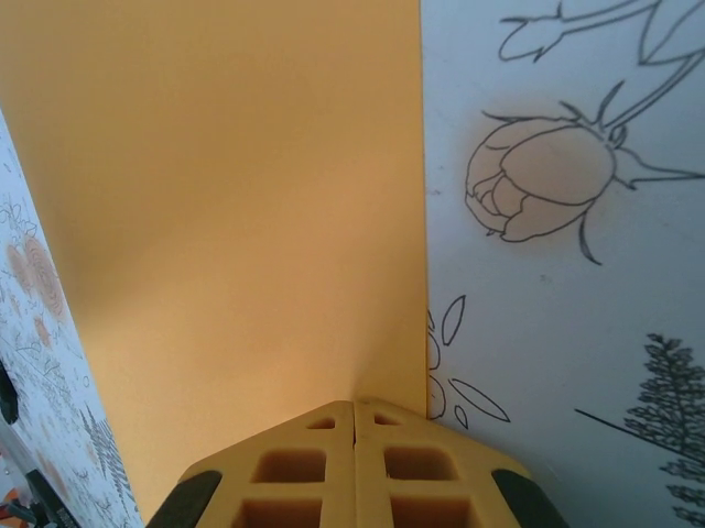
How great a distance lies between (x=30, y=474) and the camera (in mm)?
446

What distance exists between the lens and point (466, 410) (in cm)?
7.5

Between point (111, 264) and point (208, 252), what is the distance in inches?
2.23

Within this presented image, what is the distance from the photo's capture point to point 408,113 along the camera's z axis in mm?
64

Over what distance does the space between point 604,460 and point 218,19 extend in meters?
0.10

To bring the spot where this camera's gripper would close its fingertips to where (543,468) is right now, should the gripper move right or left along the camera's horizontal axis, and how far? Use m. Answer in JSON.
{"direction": "right", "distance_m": 0.030}

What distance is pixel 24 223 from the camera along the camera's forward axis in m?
0.21

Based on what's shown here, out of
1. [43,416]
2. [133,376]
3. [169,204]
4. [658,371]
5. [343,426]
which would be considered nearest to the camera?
[658,371]

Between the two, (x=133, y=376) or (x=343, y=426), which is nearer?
(x=343, y=426)

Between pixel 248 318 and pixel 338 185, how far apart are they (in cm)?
4.3

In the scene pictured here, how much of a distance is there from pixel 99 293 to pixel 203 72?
0.330ft

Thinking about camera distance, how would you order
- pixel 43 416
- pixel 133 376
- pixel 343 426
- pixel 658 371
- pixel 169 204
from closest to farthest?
pixel 658 371, pixel 343 426, pixel 169 204, pixel 133 376, pixel 43 416

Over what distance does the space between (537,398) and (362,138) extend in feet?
0.16

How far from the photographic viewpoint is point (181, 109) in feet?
0.30

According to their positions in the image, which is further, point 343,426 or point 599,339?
point 343,426

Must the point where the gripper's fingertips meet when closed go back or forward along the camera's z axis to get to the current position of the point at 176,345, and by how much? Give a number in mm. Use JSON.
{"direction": "forward", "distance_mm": 34}

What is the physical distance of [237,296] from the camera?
100 millimetres

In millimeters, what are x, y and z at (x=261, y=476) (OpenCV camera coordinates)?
(-14, 33, 67)

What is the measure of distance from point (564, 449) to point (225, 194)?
7.7 cm

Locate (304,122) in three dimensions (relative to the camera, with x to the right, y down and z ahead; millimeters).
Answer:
(-8, -24, 74)

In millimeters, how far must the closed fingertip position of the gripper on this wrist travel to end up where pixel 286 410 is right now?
20

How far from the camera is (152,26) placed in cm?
8.8

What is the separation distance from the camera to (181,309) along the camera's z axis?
0.387ft

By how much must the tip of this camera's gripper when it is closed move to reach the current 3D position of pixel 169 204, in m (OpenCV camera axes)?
(-0.045, -0.049, 0.011)

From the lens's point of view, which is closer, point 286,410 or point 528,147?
point 528,147

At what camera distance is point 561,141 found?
0.175 feet

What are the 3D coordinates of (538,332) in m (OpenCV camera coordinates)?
(0.027, 0.010, 0.063)
